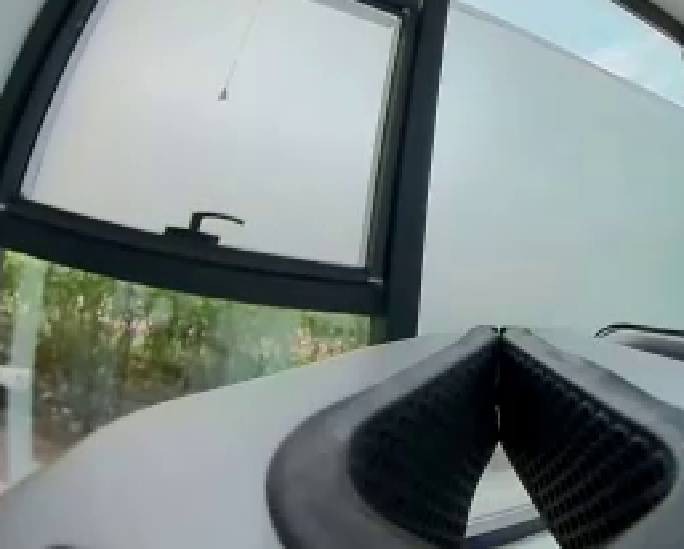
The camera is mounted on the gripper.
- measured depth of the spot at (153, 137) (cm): 88.6
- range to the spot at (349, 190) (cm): 98.5
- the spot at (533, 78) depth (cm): 113.5
